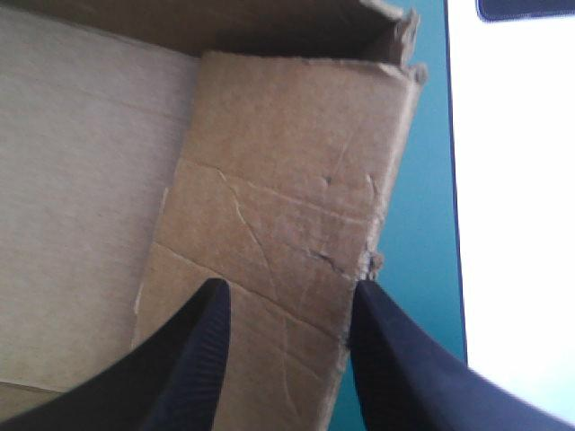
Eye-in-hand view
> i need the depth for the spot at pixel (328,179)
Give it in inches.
5.2in
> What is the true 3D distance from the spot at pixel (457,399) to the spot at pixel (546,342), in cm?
24.8cm
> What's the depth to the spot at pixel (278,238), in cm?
13.9cm
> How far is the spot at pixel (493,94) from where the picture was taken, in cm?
25.1cm
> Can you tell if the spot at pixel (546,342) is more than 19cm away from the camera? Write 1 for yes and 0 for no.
1
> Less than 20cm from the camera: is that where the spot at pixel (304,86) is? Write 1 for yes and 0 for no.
1
